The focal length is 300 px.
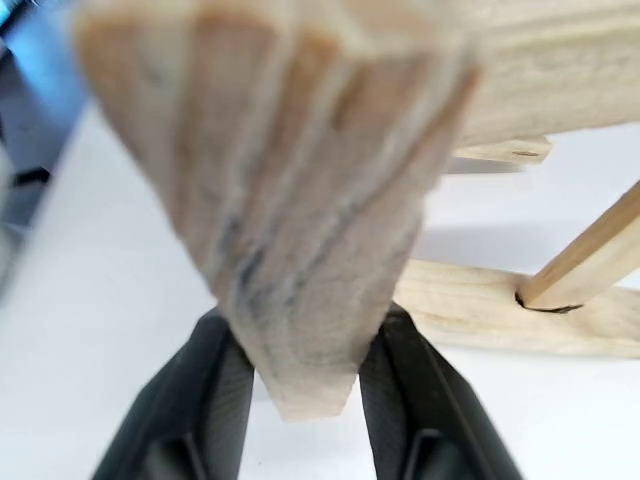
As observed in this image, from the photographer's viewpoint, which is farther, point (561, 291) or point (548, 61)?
point (561, 291)

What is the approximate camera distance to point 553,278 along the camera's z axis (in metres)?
0.148

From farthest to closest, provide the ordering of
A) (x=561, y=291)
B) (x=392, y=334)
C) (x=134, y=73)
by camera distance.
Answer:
(x=561, y=291), (x=392, y=334), (x=134, y=73)

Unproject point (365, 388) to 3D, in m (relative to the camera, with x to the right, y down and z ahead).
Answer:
(0.012, 0.030, 0.074)

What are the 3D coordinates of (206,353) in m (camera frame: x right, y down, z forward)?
(-0.022, 0.018, 0.062)

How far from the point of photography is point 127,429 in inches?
2.31

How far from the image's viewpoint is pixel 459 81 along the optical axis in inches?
1.56

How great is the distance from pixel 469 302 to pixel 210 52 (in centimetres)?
16.9

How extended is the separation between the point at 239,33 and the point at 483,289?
17.5 centimetres

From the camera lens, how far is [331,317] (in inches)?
2.41

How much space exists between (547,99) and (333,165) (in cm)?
3.6

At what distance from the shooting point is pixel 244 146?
41 millimetres

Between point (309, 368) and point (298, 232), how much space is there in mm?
39

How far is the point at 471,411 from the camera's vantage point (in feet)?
0.190

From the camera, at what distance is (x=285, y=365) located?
2.86 inches

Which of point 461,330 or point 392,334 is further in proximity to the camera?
point 461,330

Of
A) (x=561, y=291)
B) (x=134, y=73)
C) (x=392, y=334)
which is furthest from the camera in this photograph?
(x=561, y=291)

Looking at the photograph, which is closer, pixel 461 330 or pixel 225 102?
pixel 225 102

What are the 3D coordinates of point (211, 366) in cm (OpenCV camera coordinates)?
(-2.1, 2.0, 6.0)

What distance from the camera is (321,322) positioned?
2.44 inches

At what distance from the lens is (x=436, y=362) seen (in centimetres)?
6.2

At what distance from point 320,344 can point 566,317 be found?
0.167 meters

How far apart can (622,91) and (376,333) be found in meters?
0.060
